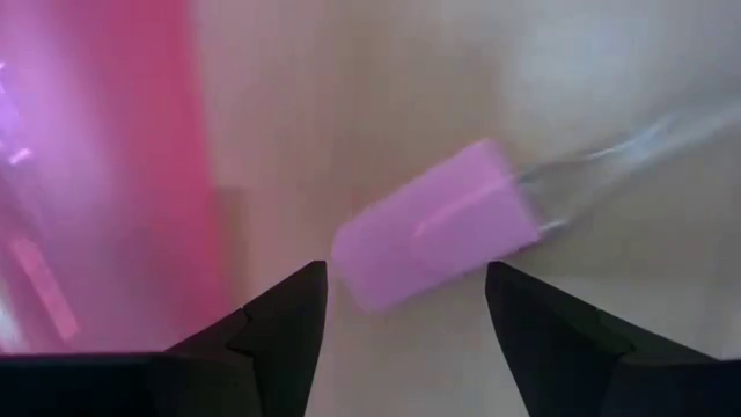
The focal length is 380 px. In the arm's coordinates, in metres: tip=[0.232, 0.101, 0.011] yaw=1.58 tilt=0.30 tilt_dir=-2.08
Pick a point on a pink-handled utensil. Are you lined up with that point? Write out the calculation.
Pink-handled utensil: at (434, 226)
Spot straight below the gripper: (412, 269)
Error right in the image ≈ 0.007 m
Error up in the image ≈ 0.015 m
Image right, in the arm's axes = (cos(yaw), sin(yaw)) = (cos(1.58), sin(1.58)) = (-0.009, 1.000)
Image up, in the arm's axes = (-sin(yaw), cos(yaw)) = (-1.000, -0.009)
Move = error right × image right + error up × image up = 0.007 × (-0.009, 1.000) + 0.015 × (-1.000, -0.009) = (-0.015, 0.007) m
New position = tip + move = (0.232, 0.101) + (-0.015, 0.007) = (0.217, 0.108) m
Distance to move = √((-0.015)² + 0.007²) = 0.017 m
Lined up (within 0.02 m)? 0.017 < 0.02, so yes
